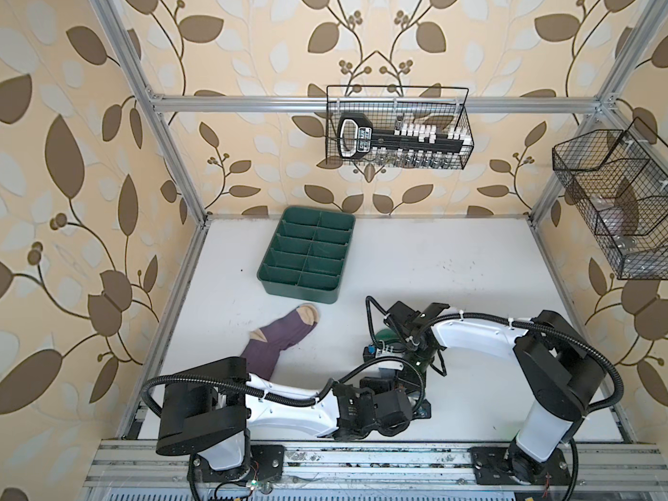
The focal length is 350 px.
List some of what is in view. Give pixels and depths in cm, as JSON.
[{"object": "green divided plastic tray", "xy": [306, 255], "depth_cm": 103.8}, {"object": "black socket set holder", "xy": [407, 144], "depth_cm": 84.7}, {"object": "aluminium base rail", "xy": [120, 479], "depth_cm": 73.6}]
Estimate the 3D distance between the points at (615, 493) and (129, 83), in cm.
147.4
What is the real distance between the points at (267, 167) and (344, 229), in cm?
31.2
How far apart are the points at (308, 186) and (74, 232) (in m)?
0.654
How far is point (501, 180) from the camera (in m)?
1.131
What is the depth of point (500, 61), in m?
0.863
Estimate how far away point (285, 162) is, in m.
1.086
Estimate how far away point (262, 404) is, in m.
0.466
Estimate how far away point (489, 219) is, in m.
1.235
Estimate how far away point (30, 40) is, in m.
0.610
